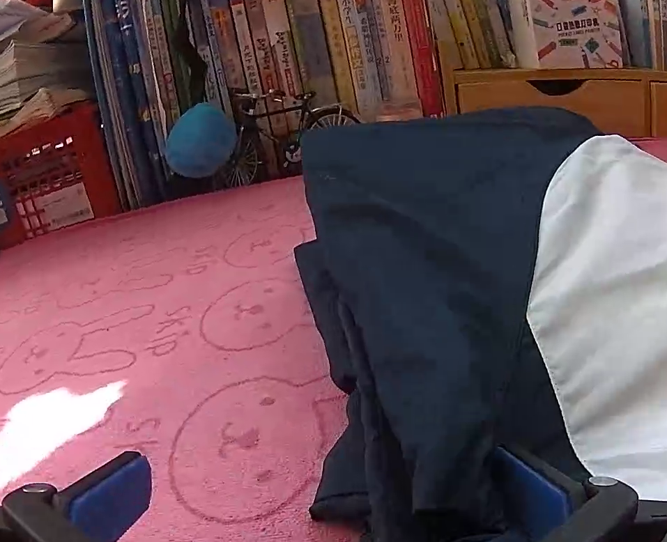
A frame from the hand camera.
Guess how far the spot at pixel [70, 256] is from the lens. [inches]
17.7 in.
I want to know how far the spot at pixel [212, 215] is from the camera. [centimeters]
47.1 cm.
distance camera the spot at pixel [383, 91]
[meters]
0.557 m.
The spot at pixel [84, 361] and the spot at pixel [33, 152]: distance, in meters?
0.362 m.
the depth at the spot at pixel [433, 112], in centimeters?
53.3 cm.
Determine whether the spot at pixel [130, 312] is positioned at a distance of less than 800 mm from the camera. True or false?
True.
